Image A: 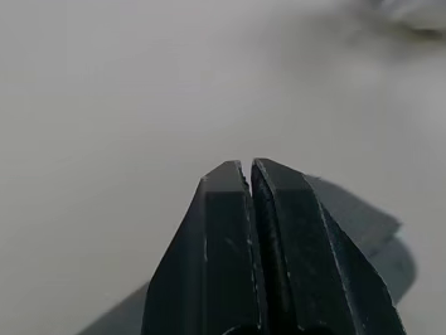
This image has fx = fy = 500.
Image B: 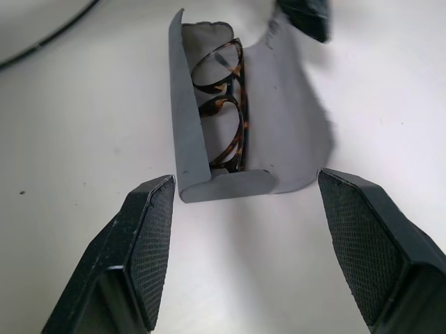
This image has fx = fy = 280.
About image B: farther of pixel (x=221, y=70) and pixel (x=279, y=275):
Pixel (x=221, y=70).
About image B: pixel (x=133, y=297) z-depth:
6 centimetres.
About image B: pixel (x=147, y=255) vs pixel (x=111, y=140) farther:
Pixel (x=111, y=140).
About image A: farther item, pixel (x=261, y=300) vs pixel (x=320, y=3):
Pixel (x=320, y=3).
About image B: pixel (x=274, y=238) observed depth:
16 centimetres.
